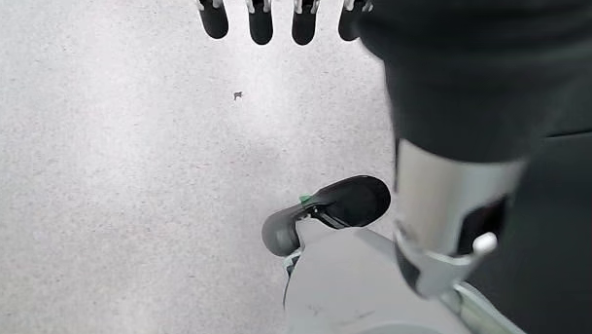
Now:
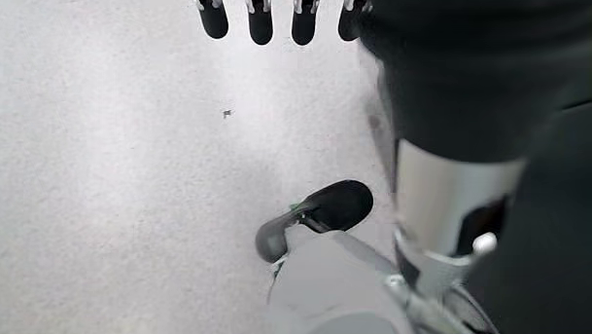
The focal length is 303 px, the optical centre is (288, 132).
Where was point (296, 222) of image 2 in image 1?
[308, 216]
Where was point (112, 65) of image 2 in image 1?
[117, 34]
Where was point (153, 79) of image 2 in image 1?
[160, 52]
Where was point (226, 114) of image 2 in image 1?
[236, 95]
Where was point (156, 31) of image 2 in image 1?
out of view
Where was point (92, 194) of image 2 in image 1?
[93, 170]
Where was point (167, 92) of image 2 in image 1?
[175, 68]
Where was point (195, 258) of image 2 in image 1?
[198, 244]
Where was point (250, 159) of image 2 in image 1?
[260, 144]
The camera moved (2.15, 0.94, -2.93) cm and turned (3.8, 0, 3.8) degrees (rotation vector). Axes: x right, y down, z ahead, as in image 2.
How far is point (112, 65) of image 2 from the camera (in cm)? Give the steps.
Same point in image 1: (117, 34)
Lens distortion: small
With the camera's turn undone = (117, 34) rotated by (-3.8, 0, -3.8) degrees = (115, 67)
Disparity in x = 115 - 112 = 3 px, too small to triangulate
Depth by eye ≈ 53.6 cm
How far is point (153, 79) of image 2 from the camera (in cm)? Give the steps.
Same point in image 1: (160, 52)
Lens distortion: small
With the camera's turn undone = (160, 52) rotated by (-3.8, 0, -3.8) degrees = (158, 82)
Disparity in x = 158 - 153 = 5 px, too small to triangulate
Depth by eye ≈ 53.7 cm
